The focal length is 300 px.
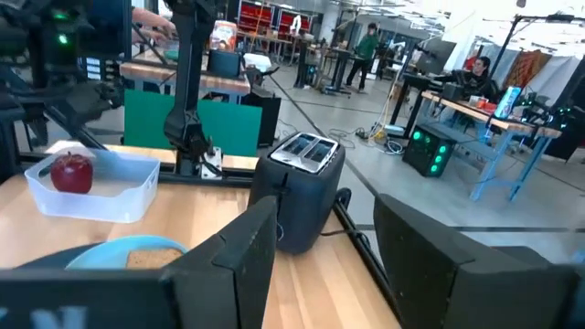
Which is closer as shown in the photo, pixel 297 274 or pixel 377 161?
pixel 297 274

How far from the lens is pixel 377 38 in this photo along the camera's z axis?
5213 millimetres

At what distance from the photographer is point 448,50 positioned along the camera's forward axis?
374.6 cm

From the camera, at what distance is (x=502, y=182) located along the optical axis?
311.9 cm

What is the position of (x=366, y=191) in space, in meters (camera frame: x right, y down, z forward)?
(0.720, 0.259, 2.822)

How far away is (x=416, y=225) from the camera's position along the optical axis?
3.07 inches

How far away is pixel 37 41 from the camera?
1.287 feet

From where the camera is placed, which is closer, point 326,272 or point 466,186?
point 326,272

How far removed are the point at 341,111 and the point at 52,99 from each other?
16.425ft

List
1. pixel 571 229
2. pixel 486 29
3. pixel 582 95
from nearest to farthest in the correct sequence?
pixel 571 229
pixel 582 95
pixel 486 29

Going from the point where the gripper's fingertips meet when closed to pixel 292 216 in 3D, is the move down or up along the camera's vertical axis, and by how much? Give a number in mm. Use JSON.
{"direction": "down", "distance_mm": 75}

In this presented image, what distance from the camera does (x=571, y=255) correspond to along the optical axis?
2.446 m

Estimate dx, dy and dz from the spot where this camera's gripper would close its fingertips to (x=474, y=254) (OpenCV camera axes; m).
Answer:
(0.029, 0.001, -0.047)

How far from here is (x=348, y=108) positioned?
5487 millimetres

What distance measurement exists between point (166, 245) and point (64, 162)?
273 millimetres

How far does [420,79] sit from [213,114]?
3.044 m

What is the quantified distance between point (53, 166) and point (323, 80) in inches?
226.18

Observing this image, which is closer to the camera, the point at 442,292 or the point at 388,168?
the point at 442,292

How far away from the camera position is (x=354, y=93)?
6303mm

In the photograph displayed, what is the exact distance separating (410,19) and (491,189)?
10.116 feet

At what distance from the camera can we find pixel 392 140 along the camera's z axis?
4.256 m

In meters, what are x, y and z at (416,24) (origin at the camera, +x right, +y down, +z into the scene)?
(2.060, -2.307, 4.846)

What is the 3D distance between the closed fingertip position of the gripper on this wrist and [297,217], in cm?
42.9

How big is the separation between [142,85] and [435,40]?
11.959ft

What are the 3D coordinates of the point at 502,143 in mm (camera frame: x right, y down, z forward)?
(2051, -206, 2855)

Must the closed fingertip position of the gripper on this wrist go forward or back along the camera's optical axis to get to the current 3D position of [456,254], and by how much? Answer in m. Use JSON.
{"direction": "back", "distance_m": 0.046}

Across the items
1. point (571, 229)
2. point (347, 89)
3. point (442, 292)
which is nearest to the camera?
point (442, 292)
